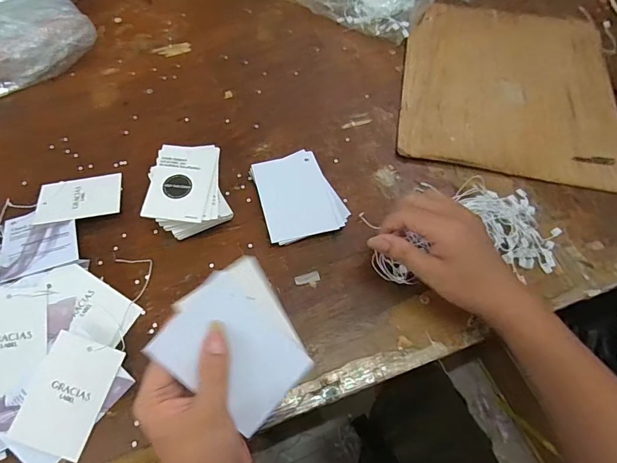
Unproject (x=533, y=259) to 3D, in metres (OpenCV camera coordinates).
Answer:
(0.213, 0.026, 0.433)

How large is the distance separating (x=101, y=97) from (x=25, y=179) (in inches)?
5.56

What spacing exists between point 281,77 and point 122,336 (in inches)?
14.40

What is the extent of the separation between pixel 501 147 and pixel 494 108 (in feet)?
0.195

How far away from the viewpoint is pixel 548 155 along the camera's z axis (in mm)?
494

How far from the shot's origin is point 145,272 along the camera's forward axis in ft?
1.274

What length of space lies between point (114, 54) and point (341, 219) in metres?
0.387

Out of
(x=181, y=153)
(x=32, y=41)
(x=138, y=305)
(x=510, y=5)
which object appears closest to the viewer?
(x=138, y=305)

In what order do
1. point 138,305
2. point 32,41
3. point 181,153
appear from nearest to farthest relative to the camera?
point 138,305 < point 181,153 < point 32,41

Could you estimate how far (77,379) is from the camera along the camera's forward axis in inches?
12.80

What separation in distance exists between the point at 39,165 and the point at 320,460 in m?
0.864

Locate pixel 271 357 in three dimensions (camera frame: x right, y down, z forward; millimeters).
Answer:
(-28, 89, 289)

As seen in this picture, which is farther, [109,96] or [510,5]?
[510,5]

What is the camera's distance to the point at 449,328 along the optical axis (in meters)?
0.397

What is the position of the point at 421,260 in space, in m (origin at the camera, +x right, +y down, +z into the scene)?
(0.091, 0.024, 0.358)

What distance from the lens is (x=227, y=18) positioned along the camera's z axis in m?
0.569

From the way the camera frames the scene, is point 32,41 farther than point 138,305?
Yes

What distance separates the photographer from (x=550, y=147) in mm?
501

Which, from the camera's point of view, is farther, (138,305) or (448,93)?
(448,93)

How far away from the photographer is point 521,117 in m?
0.516

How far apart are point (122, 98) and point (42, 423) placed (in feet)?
1.231

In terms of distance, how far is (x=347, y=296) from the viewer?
1.313 ft

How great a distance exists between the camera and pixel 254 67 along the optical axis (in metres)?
0.528
